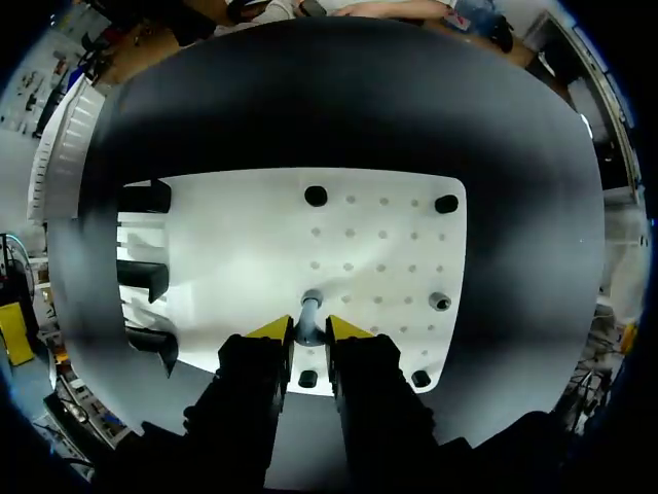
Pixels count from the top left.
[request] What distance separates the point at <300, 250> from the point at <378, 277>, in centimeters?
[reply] 5.0 centimeters.
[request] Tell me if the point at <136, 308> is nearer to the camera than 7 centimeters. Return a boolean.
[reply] False
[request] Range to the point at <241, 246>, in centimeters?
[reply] 13.5 centimeters.
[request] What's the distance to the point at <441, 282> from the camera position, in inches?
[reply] 4.8 inches.
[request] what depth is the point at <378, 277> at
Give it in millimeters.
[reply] 126 millimeters.
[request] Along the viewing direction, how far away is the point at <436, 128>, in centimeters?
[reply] 12.7 centimeters.
